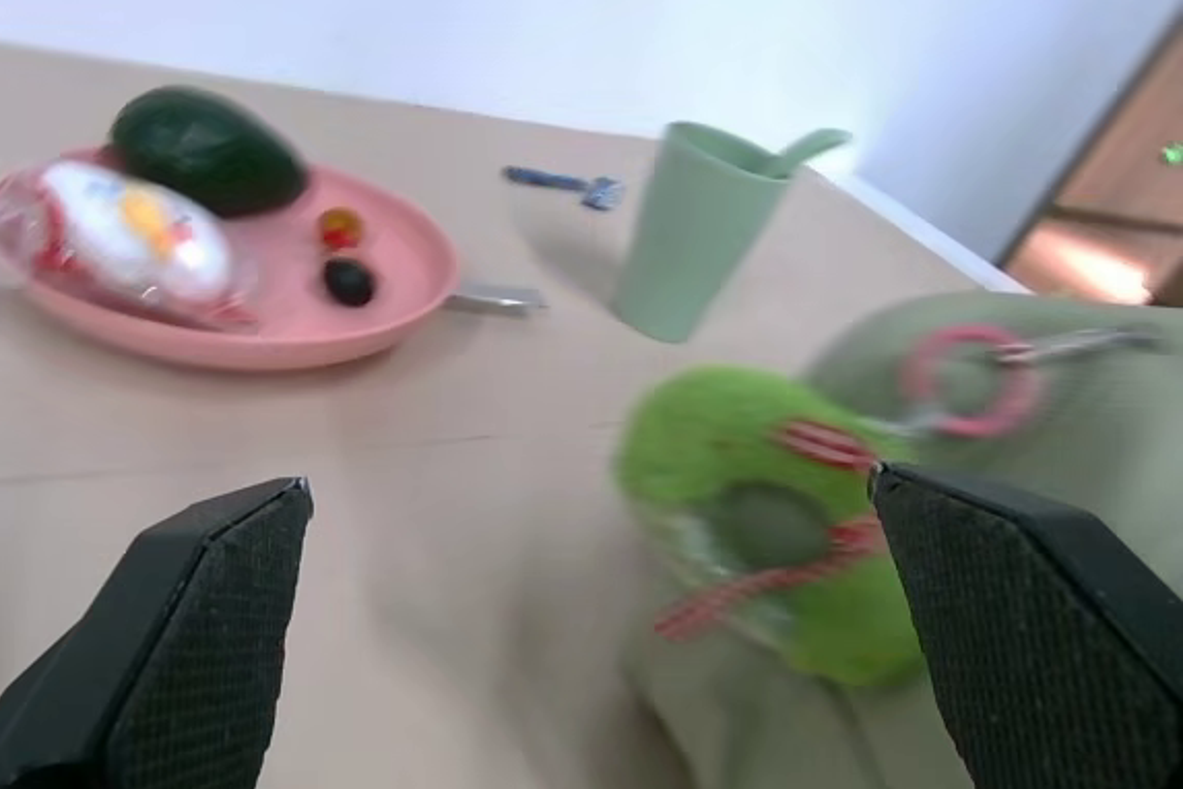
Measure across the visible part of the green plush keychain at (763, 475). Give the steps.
Real size: about 5.9 cm
Opposite edges: (758, 370), (771, 642)
Apparent size = sqrt((771 - 758)^2 + (642 - 370)^2) = 272 px
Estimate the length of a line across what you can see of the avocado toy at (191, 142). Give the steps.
Real size: about 8.4 cm
Opposite edges: (123, 111), (301, 193)
Apparent size = sqrt((301 - 123)^2 + (193 - 111)^2) = 196 px
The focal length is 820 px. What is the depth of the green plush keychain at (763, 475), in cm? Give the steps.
Distance from the camera = focal length * real size / apparent size = 820 * 5.9 / 272 = 17.8 cm
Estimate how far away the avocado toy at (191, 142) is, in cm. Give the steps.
Distance from the camera = focal length * real size / apparent size = 820 * 8.4 / 196 = 35.1 cm
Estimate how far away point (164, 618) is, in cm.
6.6
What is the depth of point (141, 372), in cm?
31.8
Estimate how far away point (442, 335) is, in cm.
40.3
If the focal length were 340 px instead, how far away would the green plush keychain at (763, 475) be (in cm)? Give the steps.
Distance from the camera = focal length * real size / apparent size = 340 * 5.9 / 272 = 7.4 cm
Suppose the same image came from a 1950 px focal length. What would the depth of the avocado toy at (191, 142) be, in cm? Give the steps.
Distance from the camera = focal length * real size / apparent size = 1950 * 8.4 / 196 = 83.6 cm
